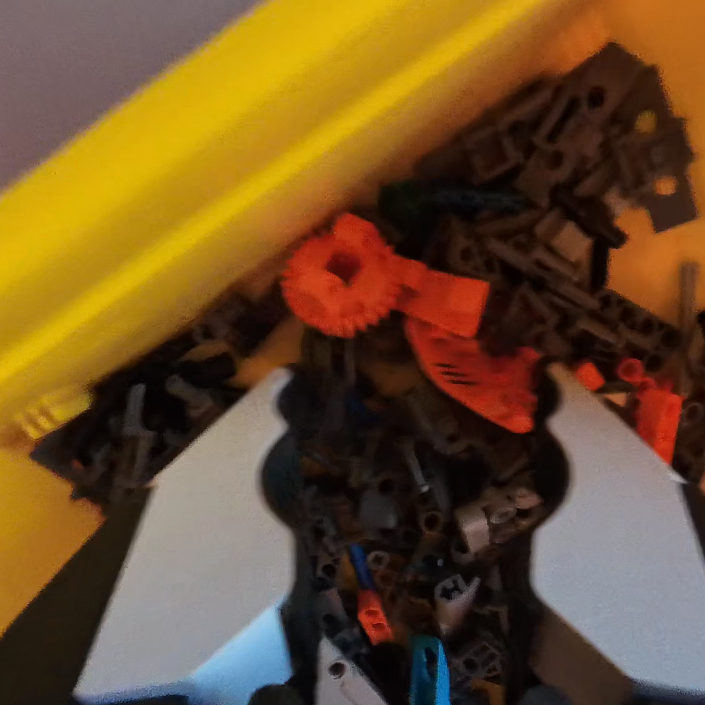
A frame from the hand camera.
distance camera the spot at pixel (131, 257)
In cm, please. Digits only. 7.5
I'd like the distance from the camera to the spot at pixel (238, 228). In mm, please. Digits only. 89
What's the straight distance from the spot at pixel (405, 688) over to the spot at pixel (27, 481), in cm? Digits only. 13.3
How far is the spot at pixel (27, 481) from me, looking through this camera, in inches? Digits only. 5.8
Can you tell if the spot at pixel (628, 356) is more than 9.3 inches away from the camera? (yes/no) No.
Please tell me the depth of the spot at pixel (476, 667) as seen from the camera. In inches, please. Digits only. 6.4
